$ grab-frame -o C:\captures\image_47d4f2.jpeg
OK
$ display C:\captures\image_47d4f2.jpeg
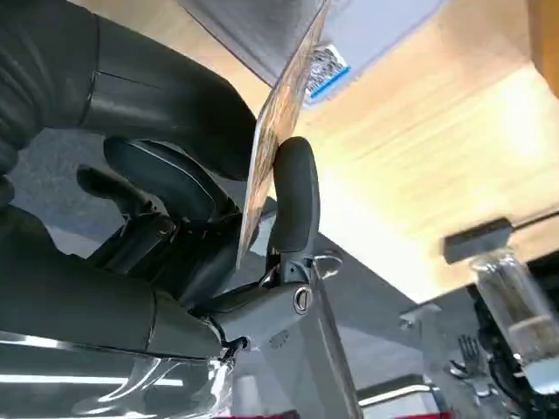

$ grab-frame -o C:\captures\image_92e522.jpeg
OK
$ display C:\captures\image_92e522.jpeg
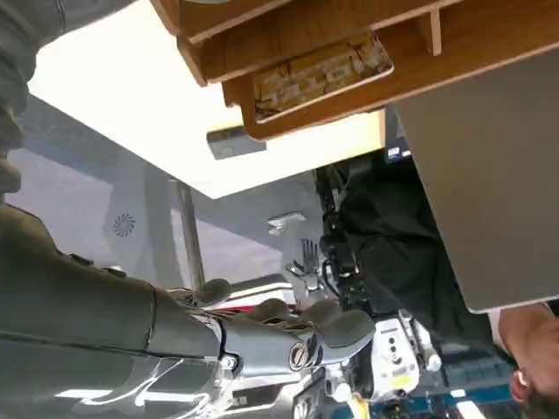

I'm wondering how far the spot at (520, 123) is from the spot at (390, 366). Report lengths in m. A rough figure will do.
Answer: Roughly 1.71 m.
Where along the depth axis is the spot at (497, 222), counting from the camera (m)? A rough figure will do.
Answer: Depth: 0.30 m.
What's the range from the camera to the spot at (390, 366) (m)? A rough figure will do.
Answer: Approximately 1.79 m.
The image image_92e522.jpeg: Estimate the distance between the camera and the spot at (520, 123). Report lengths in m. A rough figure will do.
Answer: Depth: 0.32 m.
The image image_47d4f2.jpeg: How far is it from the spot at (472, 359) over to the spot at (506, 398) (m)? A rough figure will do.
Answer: Roughly 0.20 m in a straight line.
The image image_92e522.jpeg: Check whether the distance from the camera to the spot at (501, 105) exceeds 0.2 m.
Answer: yes
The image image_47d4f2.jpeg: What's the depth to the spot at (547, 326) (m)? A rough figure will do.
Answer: I'd estimate 0.43 m.
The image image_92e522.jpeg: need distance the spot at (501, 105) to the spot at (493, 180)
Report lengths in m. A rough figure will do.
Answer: Around 0.07 m, point to point.
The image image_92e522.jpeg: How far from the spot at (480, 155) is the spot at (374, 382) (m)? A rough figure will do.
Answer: They're about 1.70 m apart.
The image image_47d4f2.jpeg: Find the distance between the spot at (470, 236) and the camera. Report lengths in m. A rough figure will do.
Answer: I'd say 0.43 m.
